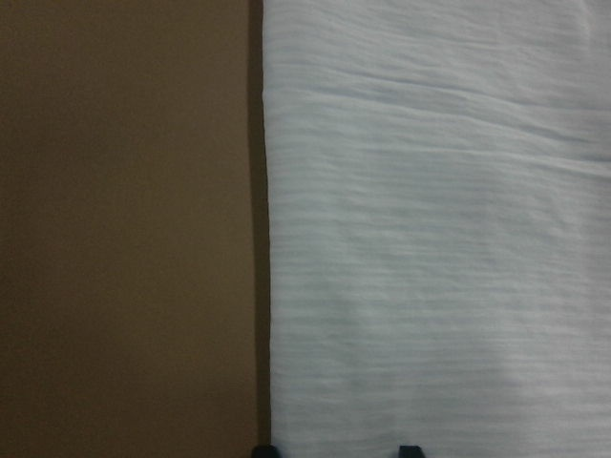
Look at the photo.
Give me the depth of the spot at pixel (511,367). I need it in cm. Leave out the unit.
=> 16.5
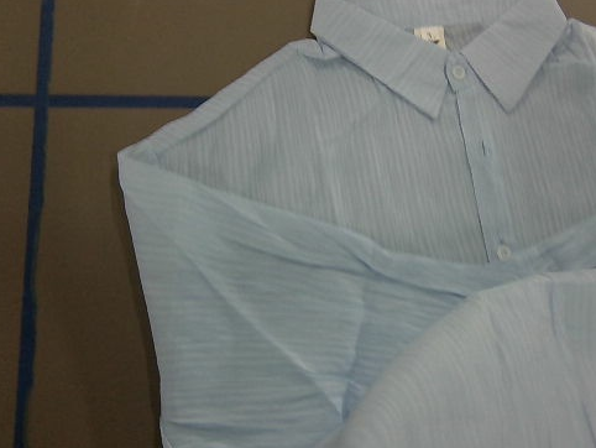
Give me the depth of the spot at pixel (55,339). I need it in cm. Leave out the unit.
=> 38.9
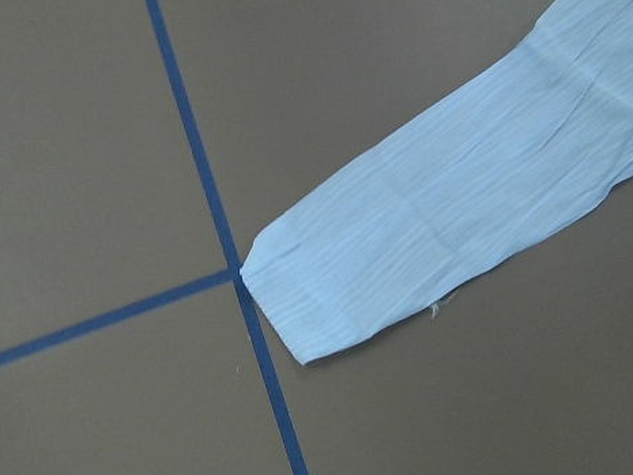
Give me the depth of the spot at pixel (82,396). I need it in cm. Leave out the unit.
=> 45.7
